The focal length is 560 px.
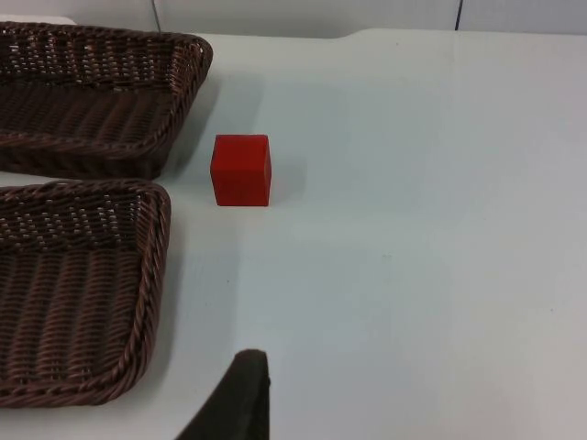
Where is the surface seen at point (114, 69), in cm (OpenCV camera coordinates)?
(-19.9, -18.7, 63.1)

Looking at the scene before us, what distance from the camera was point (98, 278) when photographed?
0.470 meters

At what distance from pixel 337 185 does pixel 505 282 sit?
0.177 metres

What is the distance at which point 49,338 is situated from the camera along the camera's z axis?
434mm

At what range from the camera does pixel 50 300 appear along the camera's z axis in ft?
1.503

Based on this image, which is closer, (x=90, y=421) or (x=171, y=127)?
(x=90, y=421)

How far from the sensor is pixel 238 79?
2.187ft

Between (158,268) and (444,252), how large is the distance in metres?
0.242

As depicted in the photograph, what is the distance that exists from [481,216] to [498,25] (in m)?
0.322

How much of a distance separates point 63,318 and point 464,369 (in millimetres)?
311

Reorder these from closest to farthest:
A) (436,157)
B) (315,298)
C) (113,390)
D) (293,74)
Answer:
(113,390) < (315,298) < (436,157) < (293,74)

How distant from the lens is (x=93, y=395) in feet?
1.153

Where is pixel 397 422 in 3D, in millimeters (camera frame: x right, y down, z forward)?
(73, 130, 392)

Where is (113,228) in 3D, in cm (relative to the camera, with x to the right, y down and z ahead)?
(-15.4, -0.6, 48.3)

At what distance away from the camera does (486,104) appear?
613 mm

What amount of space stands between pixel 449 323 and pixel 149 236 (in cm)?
24.3

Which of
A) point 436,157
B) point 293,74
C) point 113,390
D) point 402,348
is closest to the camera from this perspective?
point 113,390

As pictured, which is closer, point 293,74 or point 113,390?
point 113,390

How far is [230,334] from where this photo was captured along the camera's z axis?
444 millimetres

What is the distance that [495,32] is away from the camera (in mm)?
705

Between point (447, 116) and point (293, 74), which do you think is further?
point (293, 74)

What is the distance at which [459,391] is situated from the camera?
1.324 feet

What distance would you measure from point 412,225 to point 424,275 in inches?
2.19
